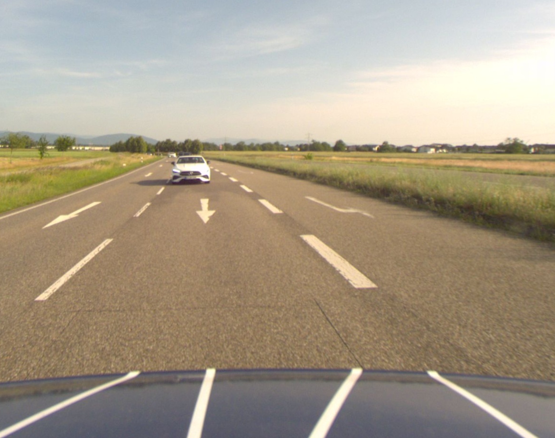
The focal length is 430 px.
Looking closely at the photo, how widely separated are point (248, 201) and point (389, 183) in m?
4.50

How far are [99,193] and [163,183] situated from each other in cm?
538

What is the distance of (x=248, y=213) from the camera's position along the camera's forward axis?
1166 centimetres

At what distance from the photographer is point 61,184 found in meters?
21.2

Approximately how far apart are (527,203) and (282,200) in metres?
6.62

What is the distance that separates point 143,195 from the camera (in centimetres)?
1645

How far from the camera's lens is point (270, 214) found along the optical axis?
1125 cm

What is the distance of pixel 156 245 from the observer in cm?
776

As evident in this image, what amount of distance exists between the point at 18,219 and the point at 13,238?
10.0 ft

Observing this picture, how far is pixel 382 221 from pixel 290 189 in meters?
8.31

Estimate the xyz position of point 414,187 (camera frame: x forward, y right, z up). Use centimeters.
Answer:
(1331, 382, 97)

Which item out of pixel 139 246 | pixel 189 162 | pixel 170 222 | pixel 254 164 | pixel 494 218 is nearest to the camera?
pixel 139 246

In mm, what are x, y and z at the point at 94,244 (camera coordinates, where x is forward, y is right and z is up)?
(7845, -3474, -489)

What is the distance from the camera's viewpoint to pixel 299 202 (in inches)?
536

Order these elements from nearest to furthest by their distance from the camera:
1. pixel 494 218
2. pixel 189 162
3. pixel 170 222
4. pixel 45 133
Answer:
pixel 494 218
pixel 170 222
pixel 189 162
pixel 45 133

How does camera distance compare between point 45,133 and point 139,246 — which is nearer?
point 139,246

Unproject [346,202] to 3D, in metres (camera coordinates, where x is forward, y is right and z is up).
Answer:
(13.55, 1.93, 0.54)

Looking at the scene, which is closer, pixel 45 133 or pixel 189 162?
pixel 189 162

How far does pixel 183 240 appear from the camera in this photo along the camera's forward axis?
823cm

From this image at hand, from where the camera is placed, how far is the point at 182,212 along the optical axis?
11.8 meters

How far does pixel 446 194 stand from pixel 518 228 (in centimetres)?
277

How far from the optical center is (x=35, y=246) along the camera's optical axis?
25.1 ft

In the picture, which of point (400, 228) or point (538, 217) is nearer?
point (538, 217)
